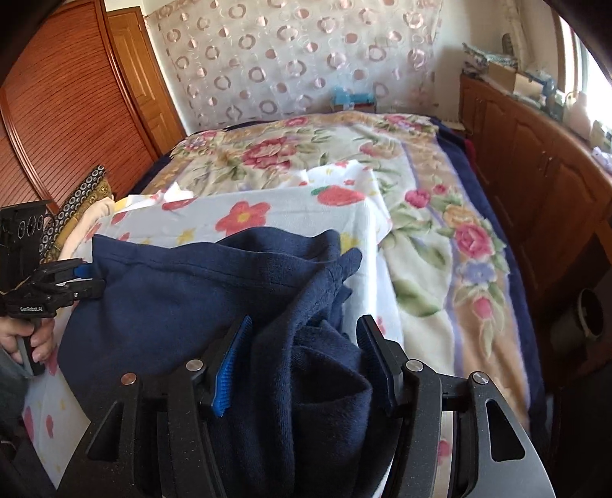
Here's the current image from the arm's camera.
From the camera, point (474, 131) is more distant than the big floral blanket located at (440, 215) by 570 mm.
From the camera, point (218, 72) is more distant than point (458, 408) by 1347 mm.
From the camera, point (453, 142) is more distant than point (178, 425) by 794 mm.
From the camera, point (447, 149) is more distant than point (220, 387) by 739 mm.
